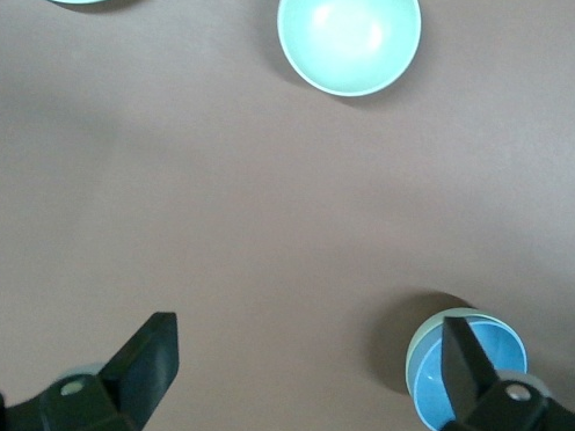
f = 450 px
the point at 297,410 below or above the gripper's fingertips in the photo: below
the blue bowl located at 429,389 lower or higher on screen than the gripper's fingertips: lower
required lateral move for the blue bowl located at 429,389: right
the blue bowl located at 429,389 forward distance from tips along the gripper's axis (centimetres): 32.6
